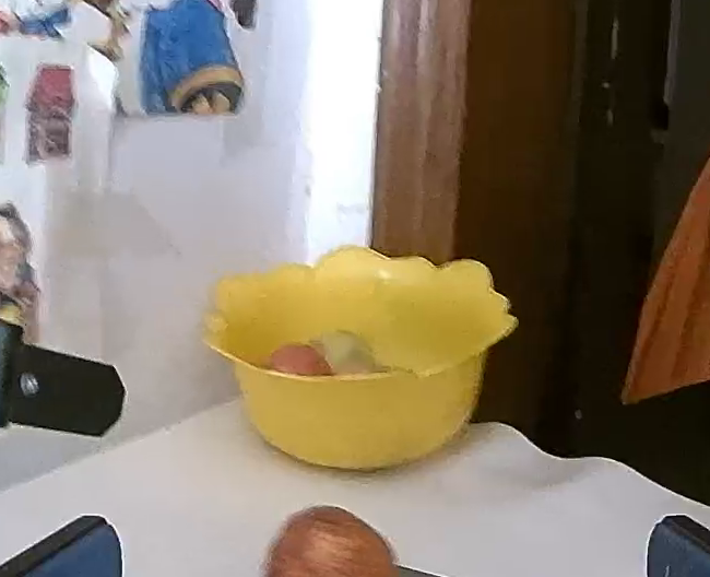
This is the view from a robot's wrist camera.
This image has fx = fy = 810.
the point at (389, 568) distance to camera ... 0.366 metres.
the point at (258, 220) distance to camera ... 0.666 metres.
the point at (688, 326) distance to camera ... 0.967 metres.
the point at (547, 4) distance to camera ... 0.709 metres.
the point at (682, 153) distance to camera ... 0.877 metres.
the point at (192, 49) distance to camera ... 0.572 metres.
